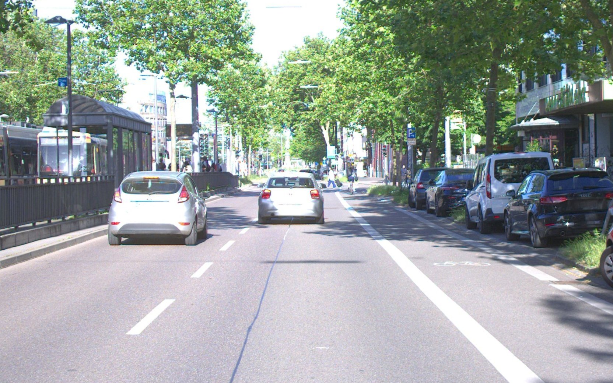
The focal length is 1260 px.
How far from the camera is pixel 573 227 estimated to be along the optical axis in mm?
22327

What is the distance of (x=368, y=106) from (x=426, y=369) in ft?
209

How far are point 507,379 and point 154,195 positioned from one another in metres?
15.1

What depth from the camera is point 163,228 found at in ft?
76.6

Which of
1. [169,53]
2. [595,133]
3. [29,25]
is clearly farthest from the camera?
[595,133]

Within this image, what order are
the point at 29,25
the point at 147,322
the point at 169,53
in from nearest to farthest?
the point at 147,322 < the point at 29,25 < the point at 169,53

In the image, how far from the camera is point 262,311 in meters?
13.1

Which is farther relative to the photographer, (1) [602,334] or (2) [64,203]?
(2) [64,203]

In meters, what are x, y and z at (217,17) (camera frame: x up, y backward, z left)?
(7.41, -54.10, 3.79)

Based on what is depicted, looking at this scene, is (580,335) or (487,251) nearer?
(580,335)

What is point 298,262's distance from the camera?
19.6m

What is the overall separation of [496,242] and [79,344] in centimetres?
1403

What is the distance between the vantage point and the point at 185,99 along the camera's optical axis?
57.0 m

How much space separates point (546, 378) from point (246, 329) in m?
3.49

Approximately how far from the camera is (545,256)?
20643 mm

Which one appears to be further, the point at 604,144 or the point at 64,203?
the point at 604,144

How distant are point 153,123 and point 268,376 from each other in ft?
102

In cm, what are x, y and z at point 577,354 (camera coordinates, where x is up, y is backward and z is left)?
(-131, -1020, -219)

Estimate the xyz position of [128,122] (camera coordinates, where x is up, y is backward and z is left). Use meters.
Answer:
(1.90, -35.19, 4.95)

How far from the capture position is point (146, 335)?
11.2 metres

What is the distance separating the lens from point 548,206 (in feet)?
74.4

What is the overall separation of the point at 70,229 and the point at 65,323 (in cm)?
1381

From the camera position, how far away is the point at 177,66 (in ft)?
187
